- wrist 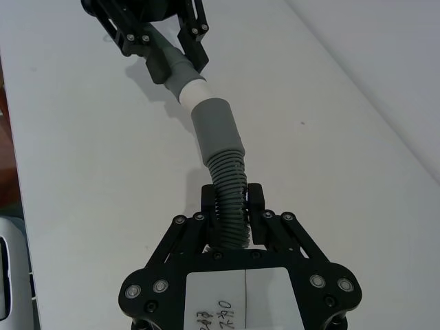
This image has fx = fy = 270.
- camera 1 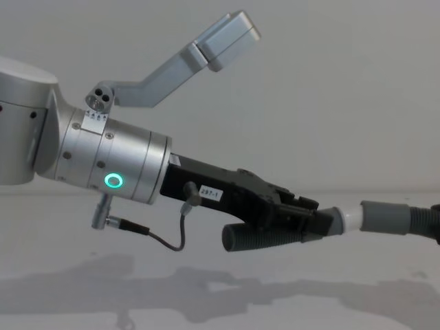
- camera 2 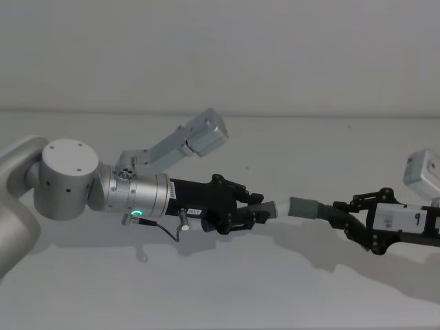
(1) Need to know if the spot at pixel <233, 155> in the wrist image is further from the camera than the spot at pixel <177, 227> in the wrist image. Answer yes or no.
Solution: Yes.
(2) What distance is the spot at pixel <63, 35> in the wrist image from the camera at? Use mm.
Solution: ~343 millimeters.
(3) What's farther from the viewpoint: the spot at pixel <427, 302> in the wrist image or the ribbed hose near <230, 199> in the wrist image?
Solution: The spot at pixel <427, 302> in the wrist image.
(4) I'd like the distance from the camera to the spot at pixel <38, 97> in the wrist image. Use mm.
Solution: ~289 millimeters.
